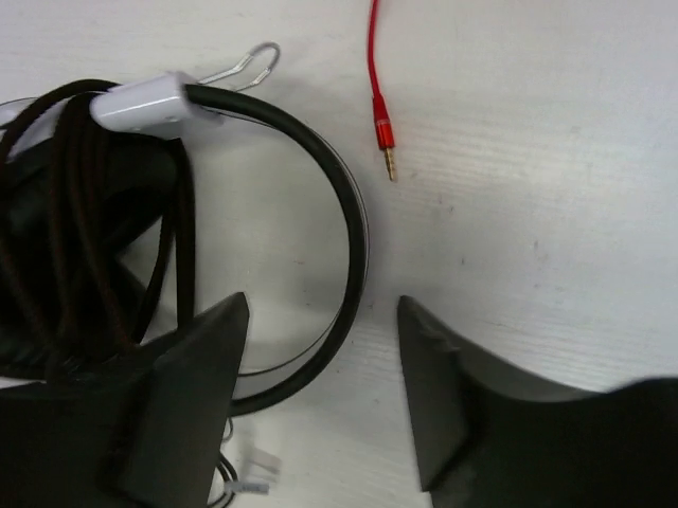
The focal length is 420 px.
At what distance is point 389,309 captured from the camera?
0.194m

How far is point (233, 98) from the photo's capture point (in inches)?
5.96

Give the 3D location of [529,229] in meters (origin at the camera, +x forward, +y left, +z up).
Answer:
(0.171, -0.079, 0.013)

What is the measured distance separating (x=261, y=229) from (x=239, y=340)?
8.5cm

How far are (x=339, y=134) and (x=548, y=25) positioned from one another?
93 millimetres

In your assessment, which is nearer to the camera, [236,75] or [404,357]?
[404,357]

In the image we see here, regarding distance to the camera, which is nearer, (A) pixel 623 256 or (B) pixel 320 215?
(A) pixel 623 256

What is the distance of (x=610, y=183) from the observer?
0.160m

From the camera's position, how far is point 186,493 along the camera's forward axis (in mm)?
93

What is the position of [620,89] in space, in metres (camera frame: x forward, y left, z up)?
(0.155, -0.106, 0.065)

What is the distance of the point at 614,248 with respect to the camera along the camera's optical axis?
162 millimetres

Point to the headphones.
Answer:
[344,201]

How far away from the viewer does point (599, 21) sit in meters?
0.154

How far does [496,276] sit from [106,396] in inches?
6.12

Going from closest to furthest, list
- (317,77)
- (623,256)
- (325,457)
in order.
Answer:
(623,256), (317,77), (325,457)

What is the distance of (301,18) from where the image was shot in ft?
0.621

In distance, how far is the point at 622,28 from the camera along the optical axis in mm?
153
